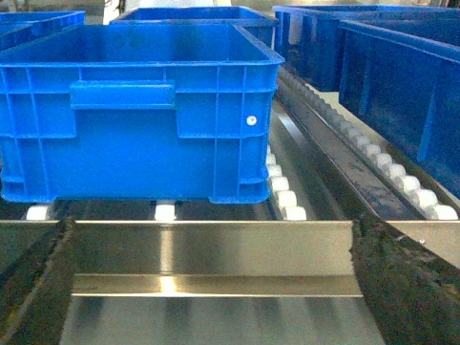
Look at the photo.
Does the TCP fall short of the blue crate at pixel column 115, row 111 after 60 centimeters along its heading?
No

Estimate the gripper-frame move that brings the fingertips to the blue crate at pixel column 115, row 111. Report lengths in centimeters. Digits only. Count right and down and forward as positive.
-7.4, 9.9, 28.1

